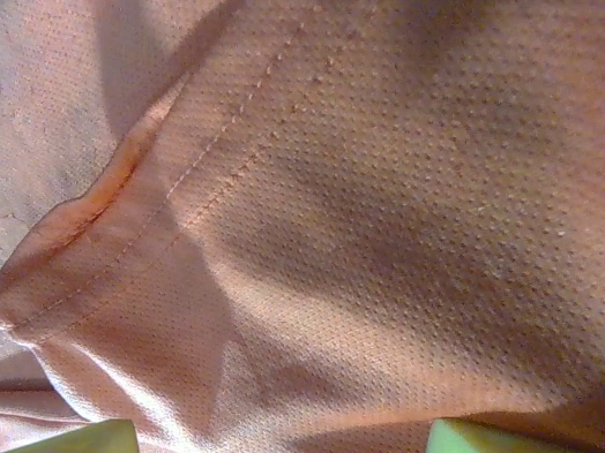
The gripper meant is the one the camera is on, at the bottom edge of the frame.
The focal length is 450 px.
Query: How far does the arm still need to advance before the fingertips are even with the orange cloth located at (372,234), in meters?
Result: 0.010 m.
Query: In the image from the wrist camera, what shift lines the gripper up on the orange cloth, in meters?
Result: 0.016 m right; 0.042 m up.
